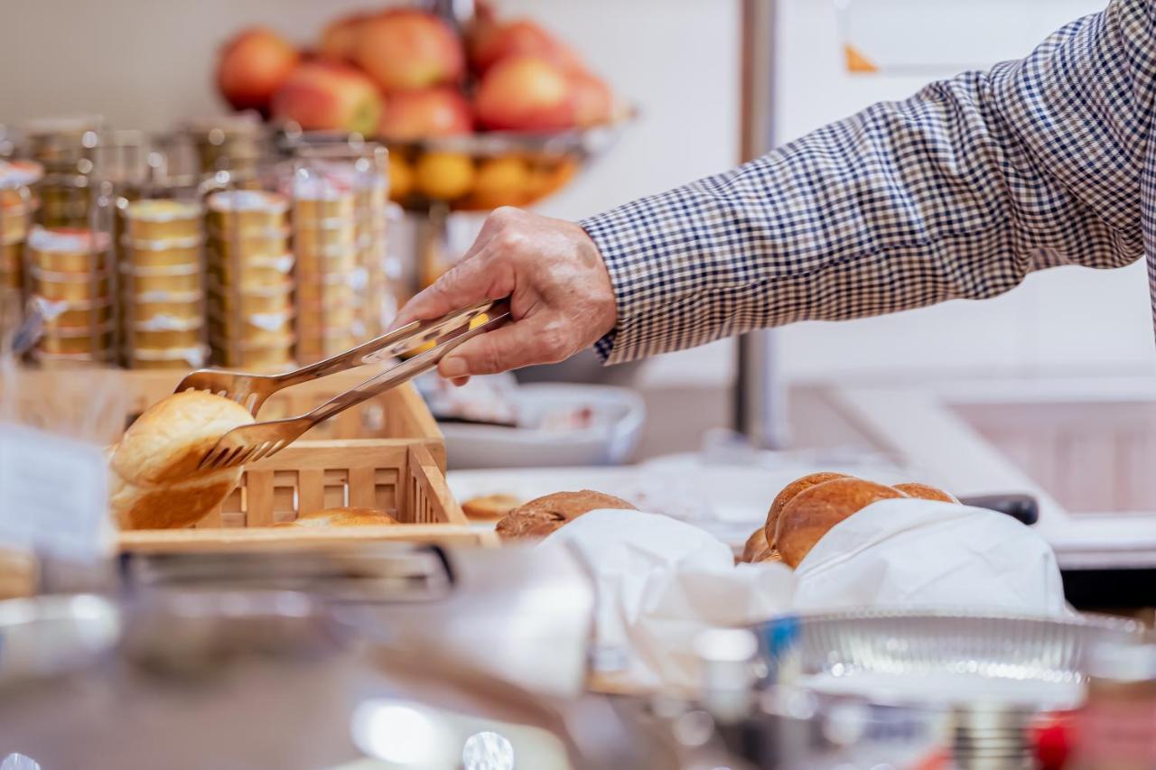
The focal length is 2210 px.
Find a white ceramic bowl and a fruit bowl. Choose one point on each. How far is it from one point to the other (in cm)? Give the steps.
White ceramic bowl: pixel (553, 443), depth ≈ 226.8 cm
Fruit bowl: pixel (494, 165), depth ≈ 259.1 cm
Gap across the image ≈ 32.5 cm
Depth gap = 259.1 - 226.8 = 32.3 cm
Straight-line distance = √(gap across the image² + depth gap²) = √(32.5² + 32.3²) = 45.8 cm
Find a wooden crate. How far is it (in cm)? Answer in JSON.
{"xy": [327, 487], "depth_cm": 144.0}
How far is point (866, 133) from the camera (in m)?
1.71
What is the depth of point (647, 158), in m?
3.31
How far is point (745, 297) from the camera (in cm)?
168.7
